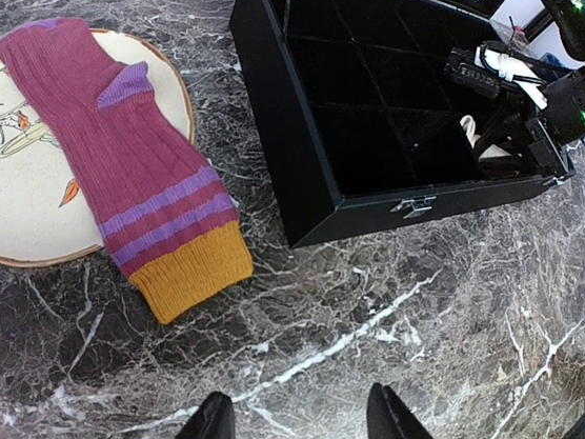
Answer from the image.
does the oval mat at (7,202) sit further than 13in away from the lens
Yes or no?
No.

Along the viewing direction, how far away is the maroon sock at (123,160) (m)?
0.220m.

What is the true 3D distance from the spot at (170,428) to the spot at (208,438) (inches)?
6.4in.

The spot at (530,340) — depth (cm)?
31.4cm.

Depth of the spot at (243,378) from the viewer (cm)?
21.8cm.

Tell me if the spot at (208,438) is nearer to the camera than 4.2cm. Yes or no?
No.

